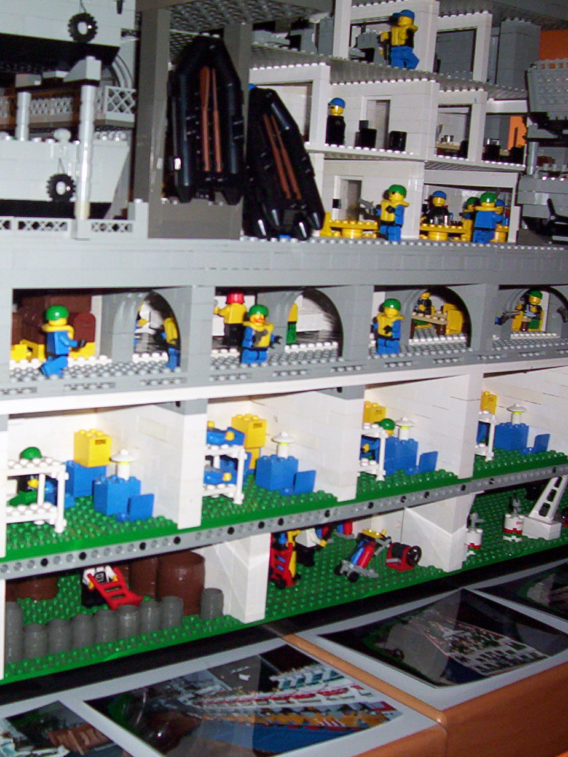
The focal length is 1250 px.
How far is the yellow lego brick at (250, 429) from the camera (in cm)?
83.4
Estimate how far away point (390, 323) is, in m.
0.834
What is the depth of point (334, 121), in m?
0.904
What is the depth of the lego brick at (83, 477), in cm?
76.6
